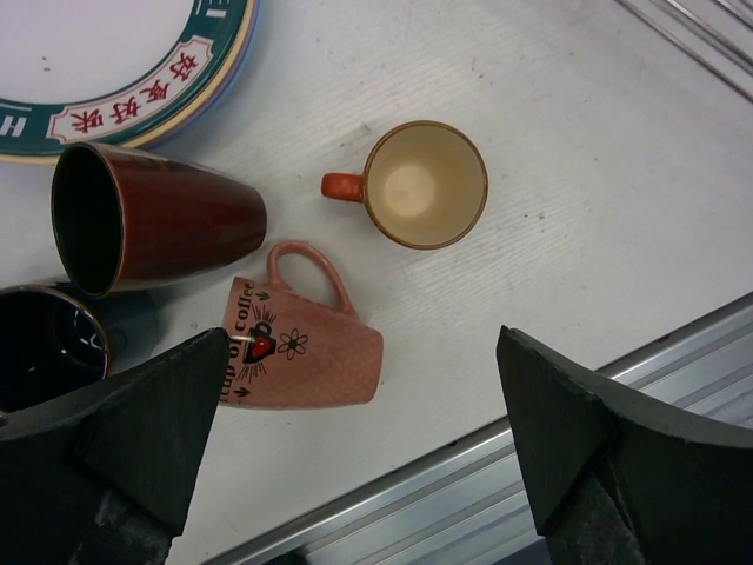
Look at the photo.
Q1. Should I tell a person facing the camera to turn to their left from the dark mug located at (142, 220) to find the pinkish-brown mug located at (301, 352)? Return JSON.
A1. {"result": "yes"}

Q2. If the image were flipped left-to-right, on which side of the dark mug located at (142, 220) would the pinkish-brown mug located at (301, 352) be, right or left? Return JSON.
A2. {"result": "left"}

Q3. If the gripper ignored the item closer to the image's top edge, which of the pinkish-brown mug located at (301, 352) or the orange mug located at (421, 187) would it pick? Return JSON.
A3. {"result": "the pinkish-brown mug"}

